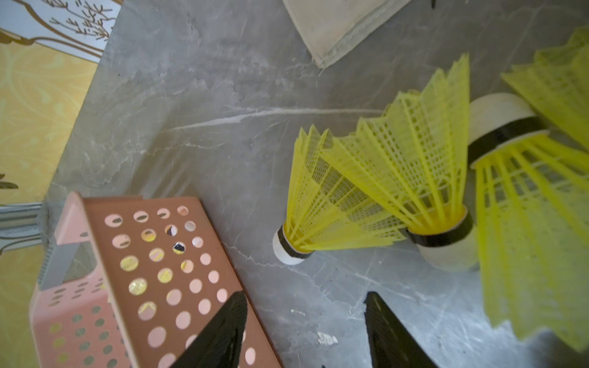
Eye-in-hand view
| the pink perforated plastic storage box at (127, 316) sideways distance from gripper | 9.3 cm left |
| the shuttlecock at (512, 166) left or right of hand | Right |
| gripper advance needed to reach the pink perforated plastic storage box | 0.6 cm |
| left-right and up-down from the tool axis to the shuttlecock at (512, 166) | 7.8 cm right, 5.9 cm up |
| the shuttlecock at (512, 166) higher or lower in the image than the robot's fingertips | Higher |
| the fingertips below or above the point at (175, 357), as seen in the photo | Above |
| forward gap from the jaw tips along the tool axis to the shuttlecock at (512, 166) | 1.0 cm |
